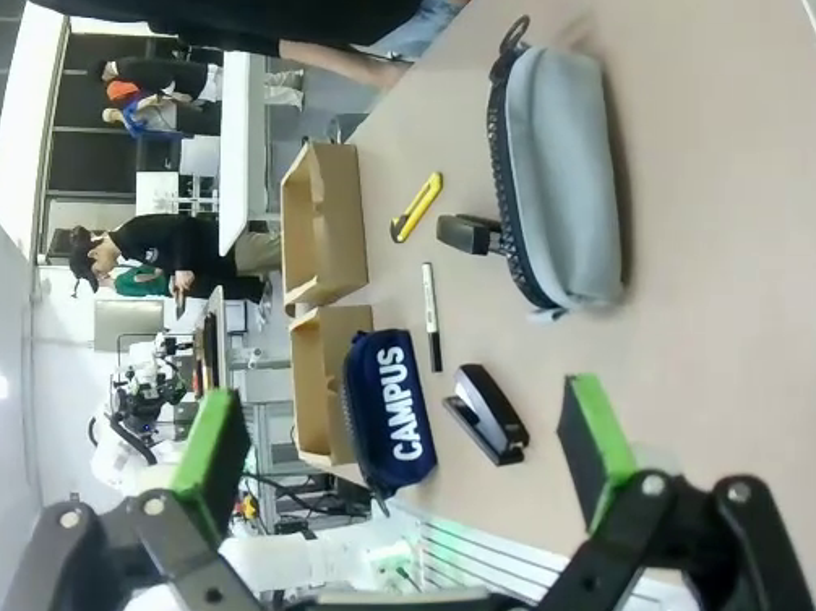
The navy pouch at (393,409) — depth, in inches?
Depth: 28.6 in.
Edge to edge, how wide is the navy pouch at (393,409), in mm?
I'd put it at 100 mm.
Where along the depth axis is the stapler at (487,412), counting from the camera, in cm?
Around 55.2 cm.
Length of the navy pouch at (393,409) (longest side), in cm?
Around 20.8 cm, longest side.
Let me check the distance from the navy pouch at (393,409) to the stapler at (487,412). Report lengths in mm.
Best guess: 199 mm.
